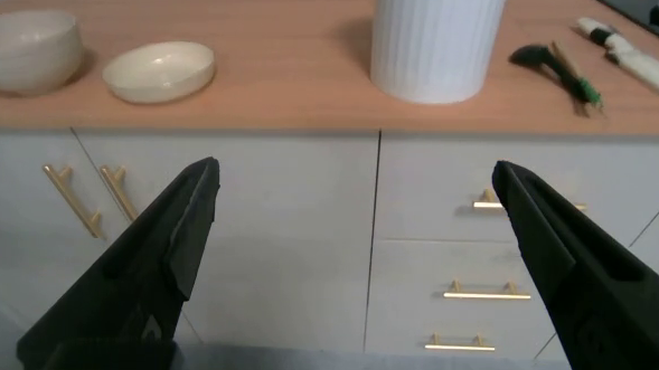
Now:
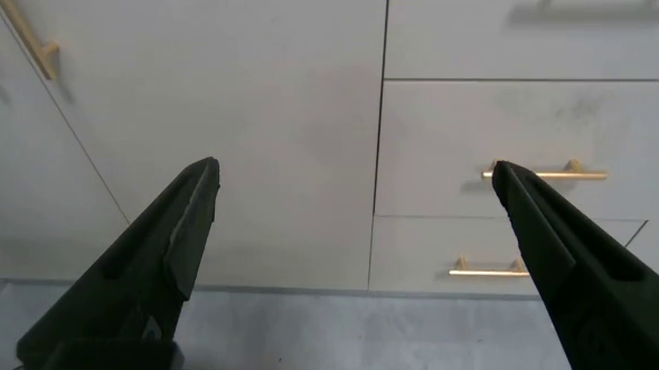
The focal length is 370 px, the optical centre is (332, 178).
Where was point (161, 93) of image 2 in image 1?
[220, 229]
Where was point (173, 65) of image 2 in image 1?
[231, 217]
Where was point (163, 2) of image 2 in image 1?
[228, 190]
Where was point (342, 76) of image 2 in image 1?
[348, 224]
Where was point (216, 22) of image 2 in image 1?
[262, 199]
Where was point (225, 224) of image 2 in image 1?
[257, 296]
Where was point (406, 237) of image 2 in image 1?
[397, 307]
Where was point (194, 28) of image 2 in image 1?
[247, 201]
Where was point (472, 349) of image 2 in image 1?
out of view
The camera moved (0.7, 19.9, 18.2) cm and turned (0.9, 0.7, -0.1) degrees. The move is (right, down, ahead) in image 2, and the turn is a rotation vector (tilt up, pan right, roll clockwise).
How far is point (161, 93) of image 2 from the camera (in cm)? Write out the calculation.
Match in image 1: (220, 229)
Lens distortion: small
Corrected for the turn = (220, 229) rotated by (-0.9, -0.7, 0.1) degrees = (215, 235)
Disparity in y = 235 - 93 = 142 px
Pixels from centre = 235 - 178 = 57 px
Depth = (focal length × move down - pixels from centre × move ahead) / disparity = (370 × 19.9 - 57 × 18.2) / 142 = (7363 - 1037.4) / 142 = 6325.6 / 142 = 44.5 cm
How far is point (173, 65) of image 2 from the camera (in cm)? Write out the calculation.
Match in image 1: (231, 217)
Lens distortion: small
Corrected for the turn = (231, 217) rotated by (-0.9, -0.7, 0.1) degrees = (226, 223)
Disparity in y = 223 - 65 = 158 px
Pixels from centre = 223 - 178 = 45 px
Depth = (focal length × move down - pixels from centre × move ahead) / disparity = (370 × 19.9 - 45 × 18.2) / 158 = (7363 - 819) / 158 = 6544 / 158 = 41.4 cm
